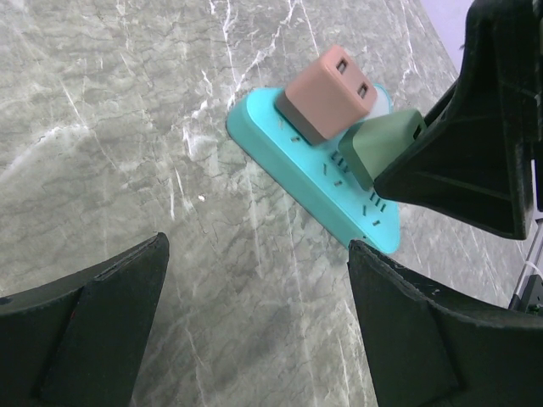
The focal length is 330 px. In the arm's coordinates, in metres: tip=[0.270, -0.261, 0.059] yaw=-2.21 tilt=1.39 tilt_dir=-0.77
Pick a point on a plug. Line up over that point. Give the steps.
Plug: pixel (331, 95)
Spot straight below the gripper: (209, 268)
Gap right in the image ≈ 0.025 m
Gap up in the image ≈ 0.083 m
Image right, in the arm's axes = (cos(yaw), sin(yaw)) = (cos(-2.21), sin(-2.21)) = (-0.597, -0.803)
Image up, in the arm's axes = (-sin(yaw), cos(yaw)) = (0.803, -0.597)
Move = gap right × image right + gap up × image up = 0.025 × (-0.597, -0.803) + 0.083 × (0.803, -0.597) = (0.052, -0.070) m
New position = tip + move = (0.270, -0.261) + (0.052, -0.070) = (0.322, -0.331) m
Distance to move = √(0.052² + (-0.070)²) = 0.087 m
Lined up before the move (within 0.02 m)? 0.087 ≥ 0.02, so no
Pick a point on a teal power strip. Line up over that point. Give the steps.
Teal power strip: pixel (314, 174)
Spot straight below the gripper: (209, 268)
Gap right in the image ≈ 0.049 m
Gap up in the image ≈ 0.063 m
Image right, in the arm's axes = (cos(yaw), sin(yaw)) = (cos(-2.21), sin(-2.21)) = (-0.597, -0.803)
Image up, in the arm's axes = (-sin(yaw), cos(yaw)) = (0.803, -0.597)
Move = gap right × image right + gap up × image up = 0.049 × (-0.597, -0.803) + 0.063 × (0.803, -0.597) = (0.021, -0.077) m
New position = tip + move = (0.270, -0.261) + (0.021, -0.077) = (0.291, -0.338) m
Distance to move = √(0.021² + (-0.077)²) = 0.080 m
Lined up before the move (within 0.02 m)? 0.080 ≥ 0.02, so no
